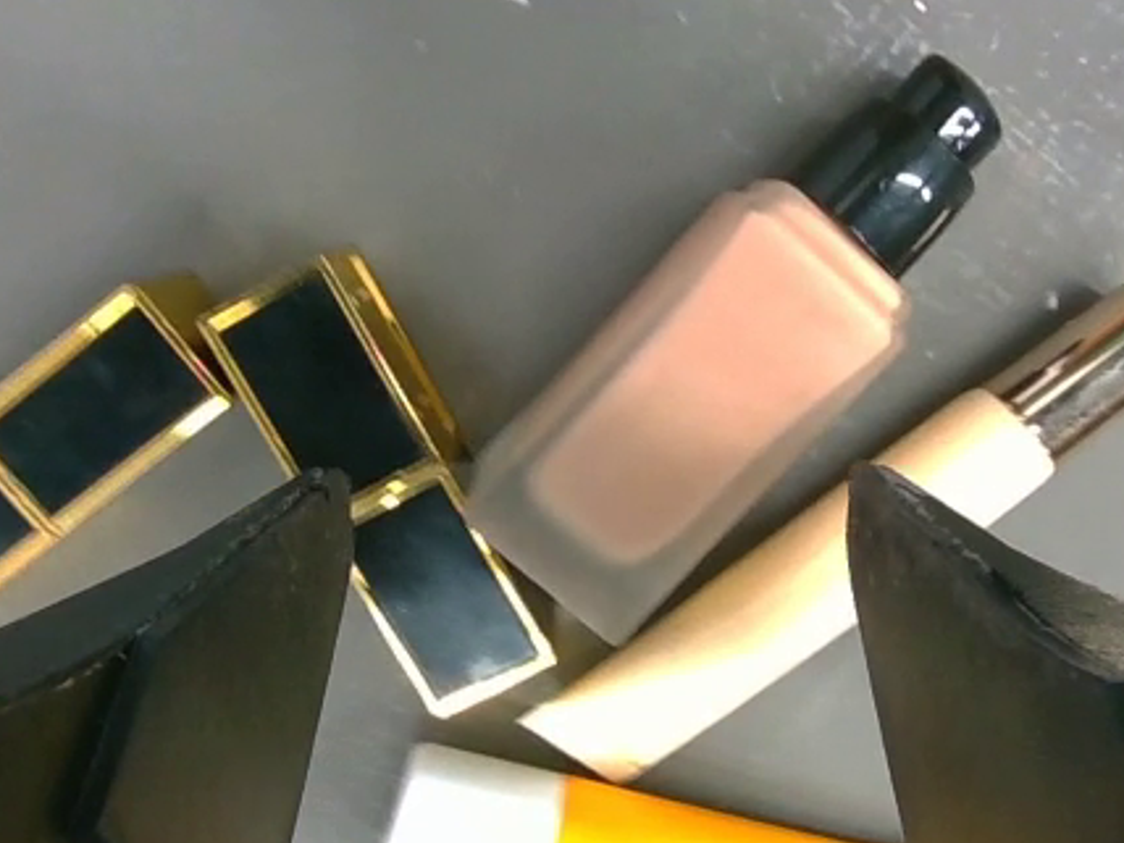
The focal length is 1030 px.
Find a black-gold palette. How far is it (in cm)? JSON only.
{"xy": [326, 371], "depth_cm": 15.6}
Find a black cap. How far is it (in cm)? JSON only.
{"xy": [894, 174], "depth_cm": 15.1}
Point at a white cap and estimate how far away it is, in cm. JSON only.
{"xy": [474, 839], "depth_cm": 17.7}
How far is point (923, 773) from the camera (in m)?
0.113
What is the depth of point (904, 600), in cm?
12.1
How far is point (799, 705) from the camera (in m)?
0.192
